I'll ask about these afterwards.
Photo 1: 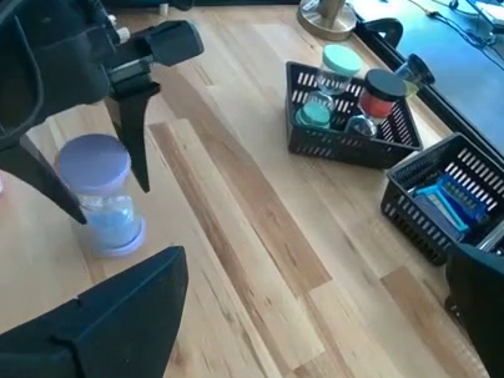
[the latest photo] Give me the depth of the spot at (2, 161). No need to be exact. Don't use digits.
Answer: Twenty-four centimetres
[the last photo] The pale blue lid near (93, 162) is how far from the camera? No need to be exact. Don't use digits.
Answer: Twenty-seven centimetres
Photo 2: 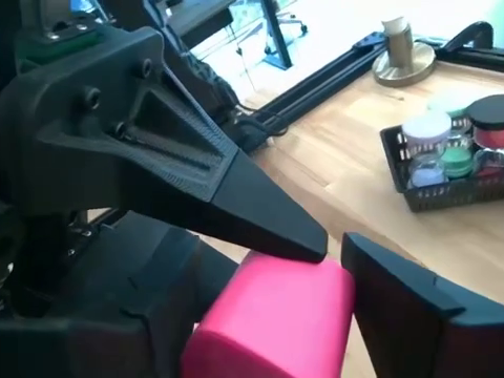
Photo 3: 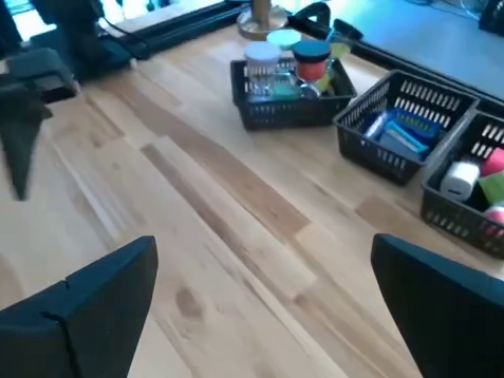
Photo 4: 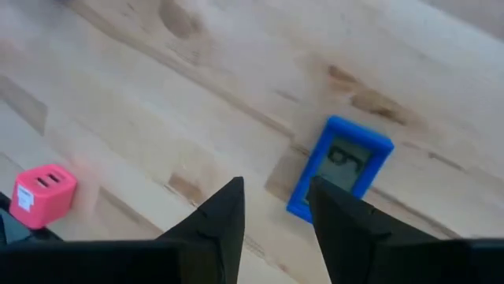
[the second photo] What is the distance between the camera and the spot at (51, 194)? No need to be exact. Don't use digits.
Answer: Eight centimetres
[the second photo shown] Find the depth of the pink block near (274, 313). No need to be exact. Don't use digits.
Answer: Seven centimetres
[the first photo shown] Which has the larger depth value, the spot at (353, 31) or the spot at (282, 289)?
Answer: The spot at (353, 31)
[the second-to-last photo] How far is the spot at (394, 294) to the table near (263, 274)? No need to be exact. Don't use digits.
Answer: Twenty-four centimetres
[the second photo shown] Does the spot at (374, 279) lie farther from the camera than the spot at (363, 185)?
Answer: Nope
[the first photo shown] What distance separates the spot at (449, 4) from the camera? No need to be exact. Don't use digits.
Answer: Three hundred ten centimetres
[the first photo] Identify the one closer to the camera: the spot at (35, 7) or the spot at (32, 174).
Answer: The spot at (35, 7)
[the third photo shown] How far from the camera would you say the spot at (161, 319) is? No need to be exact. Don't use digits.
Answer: Thirty centimetres
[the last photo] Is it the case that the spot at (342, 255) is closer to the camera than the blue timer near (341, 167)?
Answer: Yep
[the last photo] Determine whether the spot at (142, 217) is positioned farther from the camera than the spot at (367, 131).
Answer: Yep
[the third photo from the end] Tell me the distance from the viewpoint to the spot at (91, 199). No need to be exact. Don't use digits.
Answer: Eight centimetres
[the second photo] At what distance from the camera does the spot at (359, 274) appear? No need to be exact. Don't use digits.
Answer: Nine centimetres
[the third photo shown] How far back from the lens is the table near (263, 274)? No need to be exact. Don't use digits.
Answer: Thirty-three centimetres
